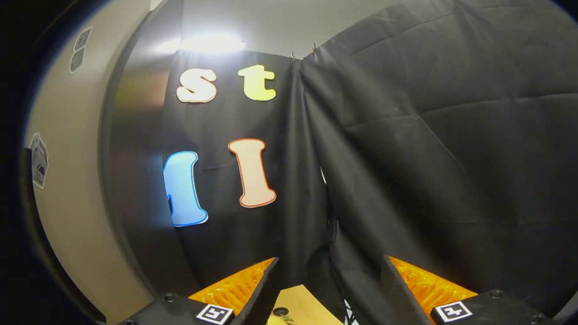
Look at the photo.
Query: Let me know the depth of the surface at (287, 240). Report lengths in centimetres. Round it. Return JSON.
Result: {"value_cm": 81}
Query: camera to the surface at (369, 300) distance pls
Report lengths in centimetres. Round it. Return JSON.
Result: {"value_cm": 59}
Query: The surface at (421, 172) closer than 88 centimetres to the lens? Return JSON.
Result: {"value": true}
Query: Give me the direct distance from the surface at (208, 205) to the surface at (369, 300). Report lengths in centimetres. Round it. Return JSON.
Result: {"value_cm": 74}
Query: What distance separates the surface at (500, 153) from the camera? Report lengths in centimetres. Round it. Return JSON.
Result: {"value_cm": 28}
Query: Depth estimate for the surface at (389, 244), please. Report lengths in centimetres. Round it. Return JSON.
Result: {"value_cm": 55}
